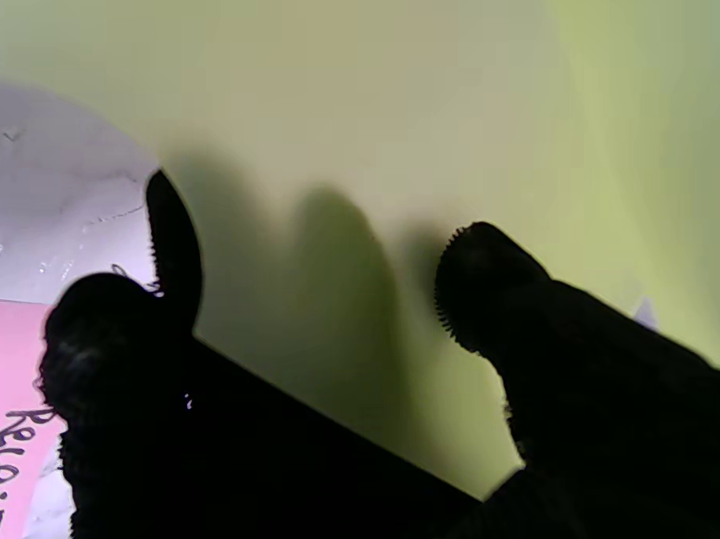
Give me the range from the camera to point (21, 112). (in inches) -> 4.5 in.
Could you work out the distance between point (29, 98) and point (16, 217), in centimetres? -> 3.4 cm.
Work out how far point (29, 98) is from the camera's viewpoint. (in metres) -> 0.113 m.
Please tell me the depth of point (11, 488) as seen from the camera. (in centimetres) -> 16.5 cm.
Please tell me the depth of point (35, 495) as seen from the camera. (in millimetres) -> 177 mm.
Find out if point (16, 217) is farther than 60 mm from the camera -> Yes.
